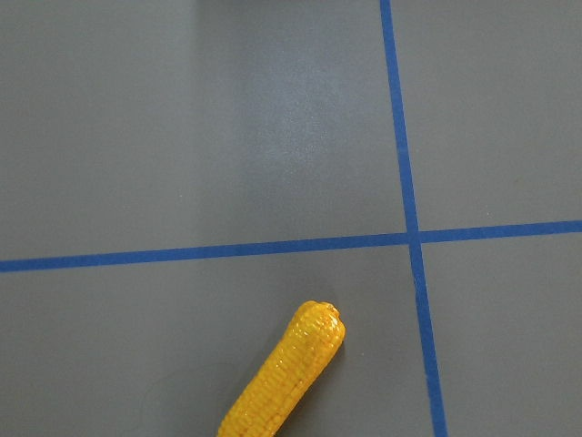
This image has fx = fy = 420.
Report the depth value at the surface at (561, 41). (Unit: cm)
37.1 cm

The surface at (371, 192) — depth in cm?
33.6 cm

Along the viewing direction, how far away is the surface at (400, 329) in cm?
30.4 cm

